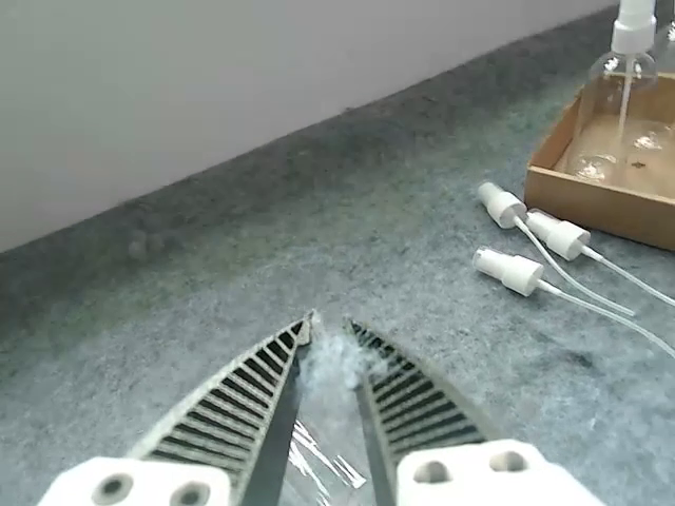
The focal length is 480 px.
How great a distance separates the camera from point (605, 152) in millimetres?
375

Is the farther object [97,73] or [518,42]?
[518,42]

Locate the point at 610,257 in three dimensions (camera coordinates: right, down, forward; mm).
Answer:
(178, 3, 313)

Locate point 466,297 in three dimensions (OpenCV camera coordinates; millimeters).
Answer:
(85, 30, 315)

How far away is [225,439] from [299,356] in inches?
1.35

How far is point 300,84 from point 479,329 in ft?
1.01

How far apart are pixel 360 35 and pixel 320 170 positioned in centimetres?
14.8

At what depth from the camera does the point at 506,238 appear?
341 millimetres

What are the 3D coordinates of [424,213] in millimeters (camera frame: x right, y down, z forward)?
(68, -31, 374)

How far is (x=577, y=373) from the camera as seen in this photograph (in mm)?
268

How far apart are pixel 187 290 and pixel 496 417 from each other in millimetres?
239

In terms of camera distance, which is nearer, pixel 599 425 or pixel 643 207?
pixel 599 425

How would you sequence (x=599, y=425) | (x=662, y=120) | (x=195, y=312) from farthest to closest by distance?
(x=662, y=120), (x=195, y=312), (x=599, y=425)

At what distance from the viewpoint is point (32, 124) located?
0.40 m

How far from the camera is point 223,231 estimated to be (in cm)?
40.9

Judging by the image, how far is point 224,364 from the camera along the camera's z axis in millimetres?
319

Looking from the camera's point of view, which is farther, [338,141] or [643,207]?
[338,141]

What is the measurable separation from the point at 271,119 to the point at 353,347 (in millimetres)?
407

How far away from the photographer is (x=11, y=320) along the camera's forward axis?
38.9 centimetres

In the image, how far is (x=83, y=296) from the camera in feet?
1.28

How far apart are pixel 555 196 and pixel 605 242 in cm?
4.5

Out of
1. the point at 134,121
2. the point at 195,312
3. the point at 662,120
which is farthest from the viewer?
the point at 134,121

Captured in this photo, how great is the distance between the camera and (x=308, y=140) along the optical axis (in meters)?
0.47
